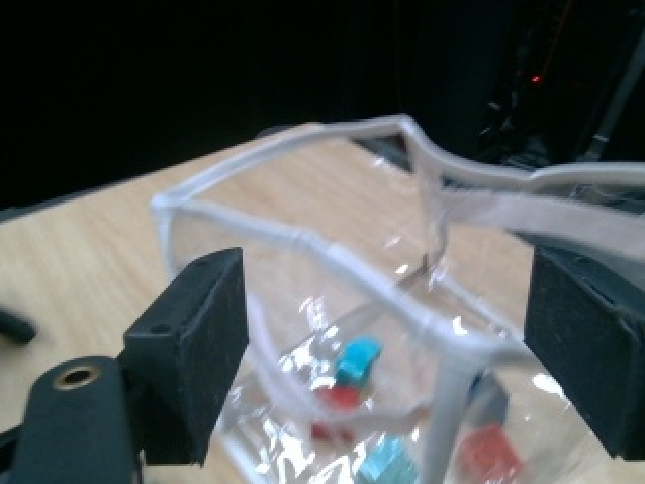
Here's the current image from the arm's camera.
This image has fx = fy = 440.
Please report the distance between the lens and the spot at pixel (284, 331). I need it in cm. Just the number. 37.8
distance camera the spot at pixel (548, 189)
I need it in cm. Just the number. 24.9
Depth order question: does the spot at pixel (389, 404) come after the spot at pixel (265, 71) going away from the camera? No.
Could you check which is nearer to the camera, the spot at pixel (160, 399) or the spot at pixel (633, 146)? spot at pixel (160, 399)
Quick one: depth of the spot at pixel (510, 272)? I need it in cm. Just the number. 44.4
Distance of the spot at pixel (389, 404) relative to the spot at pixel (548, 189)? I need it in cm. Just the number. 19.2
The spot at pixel (160, 399) to the spot at pixel (633, 146), how far? I need it in cm. Just the number. 214.2
